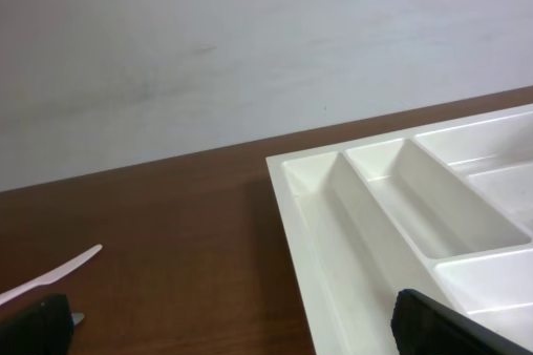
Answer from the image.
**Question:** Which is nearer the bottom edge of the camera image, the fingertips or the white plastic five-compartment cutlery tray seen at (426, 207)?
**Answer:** the fingertips

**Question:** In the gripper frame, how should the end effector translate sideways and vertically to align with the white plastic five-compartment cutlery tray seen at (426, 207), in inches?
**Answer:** 8.1 inches to the right, then 4.2 inches down

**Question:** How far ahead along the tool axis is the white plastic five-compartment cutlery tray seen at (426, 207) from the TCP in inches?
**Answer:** 9.8 inches

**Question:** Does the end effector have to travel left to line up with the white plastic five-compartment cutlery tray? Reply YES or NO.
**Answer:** NO

